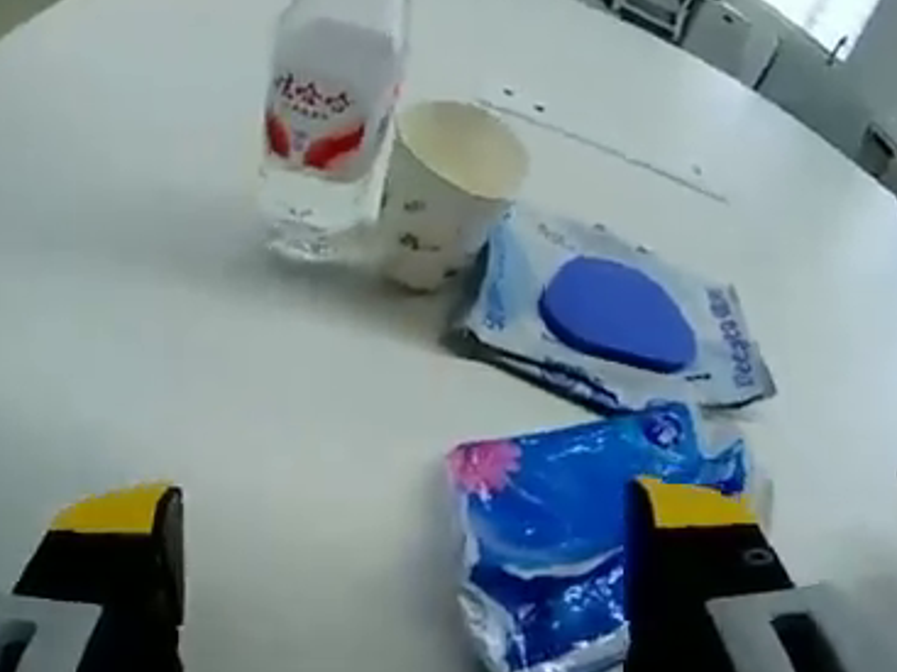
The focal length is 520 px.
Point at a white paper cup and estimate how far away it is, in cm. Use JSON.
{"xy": [455, 160], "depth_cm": 24.5}
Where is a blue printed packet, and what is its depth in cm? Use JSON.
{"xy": [499, 331], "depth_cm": 25.3}
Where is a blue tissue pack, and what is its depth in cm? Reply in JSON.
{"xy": [538, 499], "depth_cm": 18.8}
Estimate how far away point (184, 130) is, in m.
0.311
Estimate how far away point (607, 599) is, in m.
0.157
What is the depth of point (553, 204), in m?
0.362
